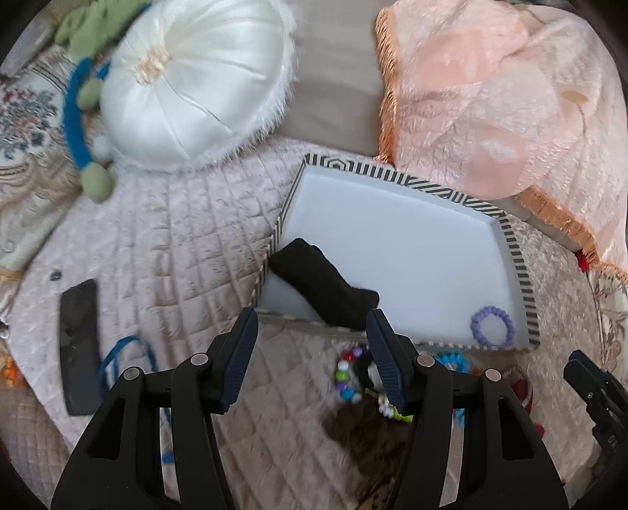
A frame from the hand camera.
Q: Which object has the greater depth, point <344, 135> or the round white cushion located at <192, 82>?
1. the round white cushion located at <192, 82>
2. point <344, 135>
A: 2.
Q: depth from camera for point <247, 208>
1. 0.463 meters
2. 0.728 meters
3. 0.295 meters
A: 3.
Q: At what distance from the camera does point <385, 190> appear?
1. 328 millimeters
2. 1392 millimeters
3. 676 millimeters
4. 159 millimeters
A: 1.
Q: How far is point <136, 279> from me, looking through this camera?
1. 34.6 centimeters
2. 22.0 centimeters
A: 2.
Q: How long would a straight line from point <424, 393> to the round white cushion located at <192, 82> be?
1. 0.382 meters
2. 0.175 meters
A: 1.
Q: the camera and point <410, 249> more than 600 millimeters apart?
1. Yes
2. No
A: 2.
